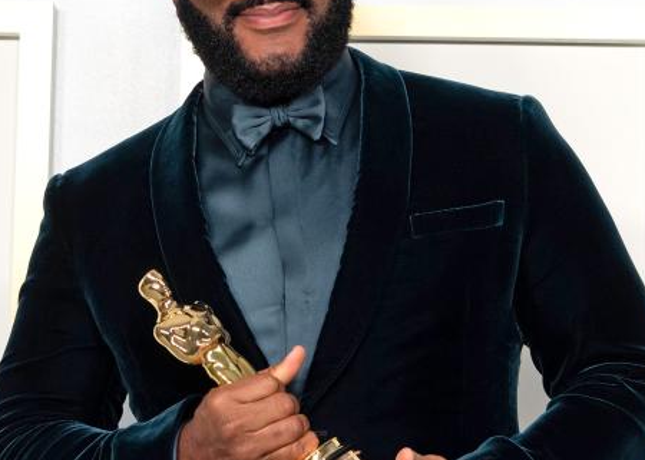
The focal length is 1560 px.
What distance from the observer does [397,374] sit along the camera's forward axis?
5.22ft

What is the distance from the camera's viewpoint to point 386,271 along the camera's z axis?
63.0 inches

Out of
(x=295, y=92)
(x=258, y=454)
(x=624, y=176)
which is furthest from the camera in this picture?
(x=624, y=176)

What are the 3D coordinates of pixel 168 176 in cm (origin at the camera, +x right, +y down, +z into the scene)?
(-17, -6, 173)

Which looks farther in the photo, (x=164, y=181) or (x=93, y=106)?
(x=93, y=106)

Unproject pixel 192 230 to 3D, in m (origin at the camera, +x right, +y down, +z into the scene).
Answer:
(-0.14, 0.00, 1.66)

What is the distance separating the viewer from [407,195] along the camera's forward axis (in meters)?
1.64

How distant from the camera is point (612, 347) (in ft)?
5.27

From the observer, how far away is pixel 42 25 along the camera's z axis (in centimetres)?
243

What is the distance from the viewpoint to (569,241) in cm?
165

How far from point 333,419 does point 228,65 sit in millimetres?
415

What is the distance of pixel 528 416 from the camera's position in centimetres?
236

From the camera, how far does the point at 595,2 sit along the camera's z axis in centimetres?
244

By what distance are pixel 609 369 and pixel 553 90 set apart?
2.95ft

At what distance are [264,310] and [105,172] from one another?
32cm

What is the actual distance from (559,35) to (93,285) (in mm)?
972

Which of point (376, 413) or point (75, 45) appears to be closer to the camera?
point (376, 413)

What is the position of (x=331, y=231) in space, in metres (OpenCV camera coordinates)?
(0.01, 0.00, 1.65)

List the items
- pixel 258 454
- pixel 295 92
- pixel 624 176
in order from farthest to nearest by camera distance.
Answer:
1. pixel 624 176
2. pixel 295 92
3. pixel 258 454

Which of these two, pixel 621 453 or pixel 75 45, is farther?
pixel 75 45

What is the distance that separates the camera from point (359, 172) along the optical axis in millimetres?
1662

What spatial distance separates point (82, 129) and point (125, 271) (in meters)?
0.77

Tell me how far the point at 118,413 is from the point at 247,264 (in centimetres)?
34
